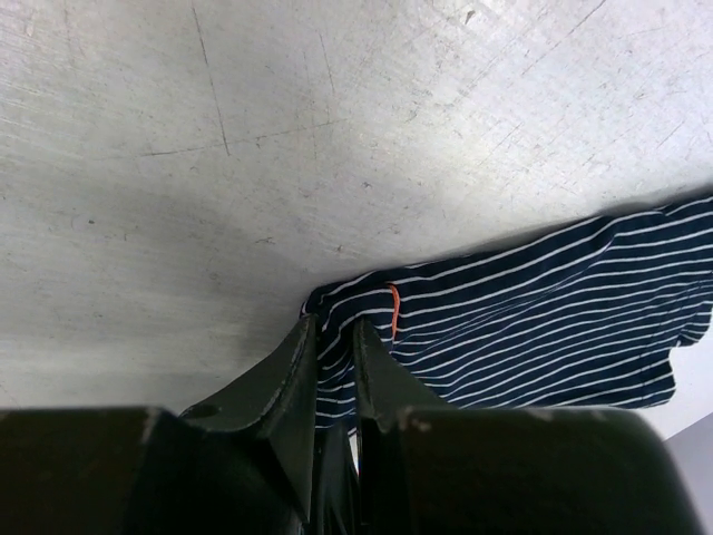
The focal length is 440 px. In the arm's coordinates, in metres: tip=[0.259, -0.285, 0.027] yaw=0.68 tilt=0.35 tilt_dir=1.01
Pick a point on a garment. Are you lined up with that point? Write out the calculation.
Garment: at (573, 317)
Going straight down, the gripper lands at: (335, 312)
Error right in the picture ≈ 0.115 m
Error up in the picture ≈ -0.044 m
Picture right, in the arm's axes = (cos(yaw), sin(yaw)) = (cos(0.68), sin(0.68)) = (0.778, 0.629)
Picture up, in the arm's axes = (-sin(yaw), cos(yaw)) = (-0.629, 0.778)
Move = error right * picture right + error up * picture up = 0.115 * (0.778, 0.629) + (-0.044) * (-0.629, 0.778) = (0.117, 0.038) m
Goal = tip + move = (0.259, -0.285) + (0.117, 0.038) = (0.376, -0.247) m
Length of the move = sqrt(0.117^2 + 0.038^2) = 0.123 m
Lined up (within 0.02 m)? 0.123 >= 0.02, so no
